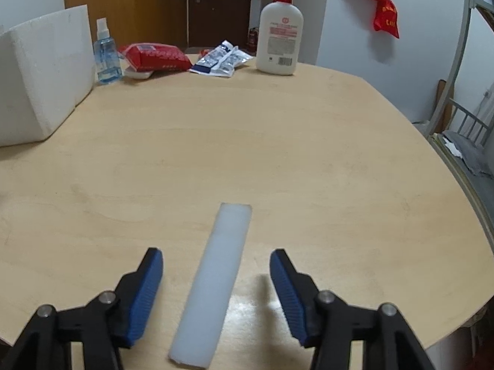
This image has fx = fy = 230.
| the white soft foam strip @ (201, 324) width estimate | 0.023 m. |
